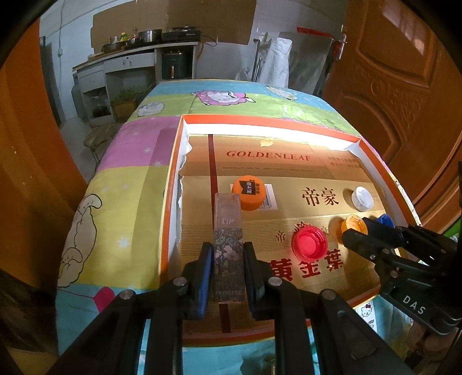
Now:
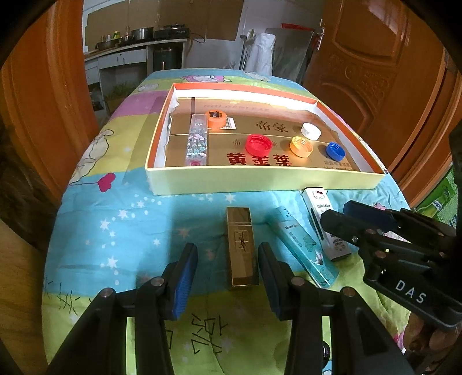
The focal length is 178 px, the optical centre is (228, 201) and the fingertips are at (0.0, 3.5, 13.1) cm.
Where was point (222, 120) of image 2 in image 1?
[261, 198]
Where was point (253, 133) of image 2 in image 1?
[300, 219]
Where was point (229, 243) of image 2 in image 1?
out of view
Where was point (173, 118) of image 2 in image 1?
[185, 185]
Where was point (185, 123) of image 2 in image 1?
[204, 197]
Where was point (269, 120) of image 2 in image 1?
[315, 181]
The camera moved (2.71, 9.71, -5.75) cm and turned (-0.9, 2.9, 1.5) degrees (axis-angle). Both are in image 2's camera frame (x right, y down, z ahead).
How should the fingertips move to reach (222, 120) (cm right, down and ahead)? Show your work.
Match in image 1: (261, 198)
Lens distortion: too large to triangulate
Depth ~ 20.6 cm
Right of the camera ~ -0.8 cm
Down from the camera ~ -10.2 cm
Offset = (right, down, depth) - fingertips = (-0.8, -10.2, 20.6) - (0.0, 3.5, 13.1) = (-0.8, -13.7, 7.5) cm
Between the fingers? no
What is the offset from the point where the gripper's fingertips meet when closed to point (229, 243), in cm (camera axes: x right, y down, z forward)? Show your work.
Match in image 1: out of view, so can't triangulate
Depth ~ 11.7 cm
Right of the camera = (x - centre x) * depth / focal length = (229 - 228) * 11.7 / 178 = 0.1 cm
Down from the camera = (y - centre y) * depth / focal length = (243 - 201) * 11.7 / 178 = 2.8 cm
Offset = (right, down, depth) - fingertips = (0.1, 2.8, 11.7) - (0.0, 3.5, 13.1) = (0.1, -0.7, -1.4) cm
Between the fingers? maybe
